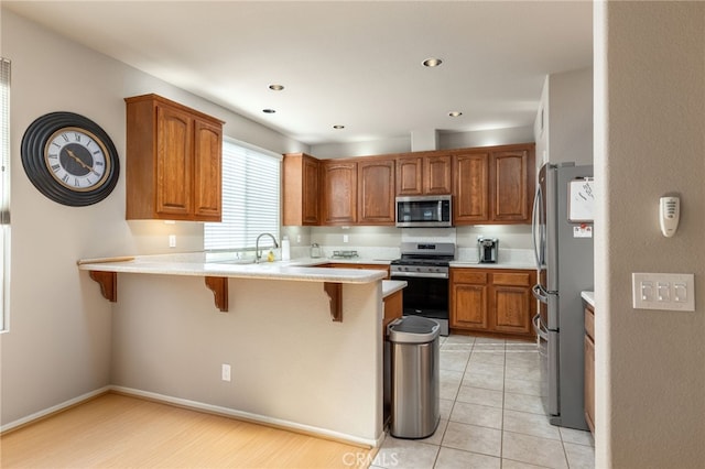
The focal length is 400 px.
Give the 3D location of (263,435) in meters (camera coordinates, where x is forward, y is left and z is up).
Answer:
(2.48, 0.56, -1.26)

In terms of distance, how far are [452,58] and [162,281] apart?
284 centimetres

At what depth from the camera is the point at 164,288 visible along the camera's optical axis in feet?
9.72

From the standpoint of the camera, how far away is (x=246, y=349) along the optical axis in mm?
2678

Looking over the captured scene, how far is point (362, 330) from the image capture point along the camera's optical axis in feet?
7.80

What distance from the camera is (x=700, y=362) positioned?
1248 mm

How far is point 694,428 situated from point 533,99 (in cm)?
364

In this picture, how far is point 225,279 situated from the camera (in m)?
2.71

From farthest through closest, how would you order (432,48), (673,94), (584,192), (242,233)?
(242,233) → (432,48) → (584,192) → (673,94)

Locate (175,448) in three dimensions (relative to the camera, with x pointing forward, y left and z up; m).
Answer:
(2.33, 1.04, -1.26)

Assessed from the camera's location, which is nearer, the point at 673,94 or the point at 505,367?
the point at 673,94

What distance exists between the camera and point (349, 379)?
2.41 meters

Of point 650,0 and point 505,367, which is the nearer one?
point 650,0

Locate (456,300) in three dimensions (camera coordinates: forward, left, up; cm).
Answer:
(485, -128, -80)

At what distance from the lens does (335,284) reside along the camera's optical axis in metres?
2.36

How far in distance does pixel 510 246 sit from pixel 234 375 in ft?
12.9

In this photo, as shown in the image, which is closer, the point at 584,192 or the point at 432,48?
the point at 584,192

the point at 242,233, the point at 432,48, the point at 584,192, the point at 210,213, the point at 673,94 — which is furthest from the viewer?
the point at 242,233

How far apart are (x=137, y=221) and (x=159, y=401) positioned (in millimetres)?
1460

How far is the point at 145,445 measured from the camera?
2363 millimetres

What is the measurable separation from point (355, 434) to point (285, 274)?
3.51ft

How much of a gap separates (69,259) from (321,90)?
2565 mm

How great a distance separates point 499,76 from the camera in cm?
354
